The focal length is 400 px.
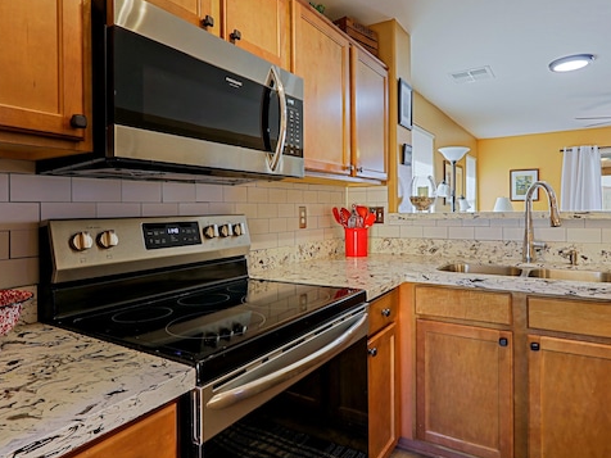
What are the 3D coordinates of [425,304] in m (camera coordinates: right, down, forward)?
(0.52, 0.33, 1.72)

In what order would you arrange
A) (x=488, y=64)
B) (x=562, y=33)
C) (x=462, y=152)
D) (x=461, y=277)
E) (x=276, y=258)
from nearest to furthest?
(x=461, y=277) → (x=276, y=258) → (x=562, y=33) → (x=488, y=64) → (x=462, y=152)

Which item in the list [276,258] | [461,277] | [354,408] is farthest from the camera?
[276,258]

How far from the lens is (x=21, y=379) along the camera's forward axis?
78 cm

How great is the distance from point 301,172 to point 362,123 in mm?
771

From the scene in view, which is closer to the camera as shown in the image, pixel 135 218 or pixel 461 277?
pixel 135 218

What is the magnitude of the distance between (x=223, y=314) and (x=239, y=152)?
1.62 feet

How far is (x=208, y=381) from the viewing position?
0.83 meters

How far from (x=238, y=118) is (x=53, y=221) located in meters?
0.59

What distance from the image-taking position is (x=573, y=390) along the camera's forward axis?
1.43m

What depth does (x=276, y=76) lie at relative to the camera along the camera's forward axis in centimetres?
140

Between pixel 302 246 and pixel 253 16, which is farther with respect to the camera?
pixel 302 246

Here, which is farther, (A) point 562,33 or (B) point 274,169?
(A) point 562,33

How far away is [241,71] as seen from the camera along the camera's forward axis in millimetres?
1290

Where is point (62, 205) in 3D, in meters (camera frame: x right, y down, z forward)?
(-0.70, -0.07, 1.24)

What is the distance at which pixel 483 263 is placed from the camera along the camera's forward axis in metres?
2.06

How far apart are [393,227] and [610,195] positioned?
5002 millimetres

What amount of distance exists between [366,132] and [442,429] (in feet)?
4.84

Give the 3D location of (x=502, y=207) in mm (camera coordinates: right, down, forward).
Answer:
(2344, -261, 4614)

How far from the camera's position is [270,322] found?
108cm

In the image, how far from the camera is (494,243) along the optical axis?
210 centimetres

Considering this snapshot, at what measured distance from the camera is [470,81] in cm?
349

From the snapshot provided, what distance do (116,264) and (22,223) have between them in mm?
260
